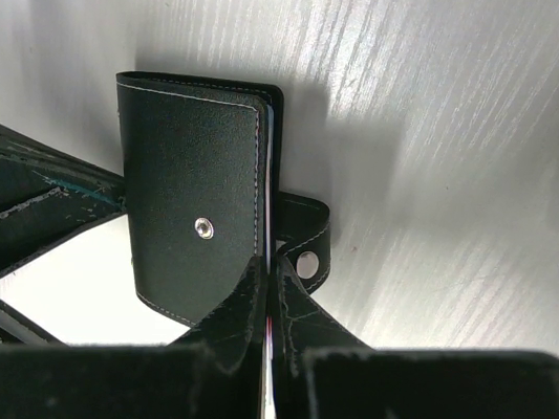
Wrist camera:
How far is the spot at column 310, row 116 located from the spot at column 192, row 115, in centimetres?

4.3

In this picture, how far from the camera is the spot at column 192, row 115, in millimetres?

158

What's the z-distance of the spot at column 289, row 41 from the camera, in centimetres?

16.1

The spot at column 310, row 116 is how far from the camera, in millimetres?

167

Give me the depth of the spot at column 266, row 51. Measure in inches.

6.5

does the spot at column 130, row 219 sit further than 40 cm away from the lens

no

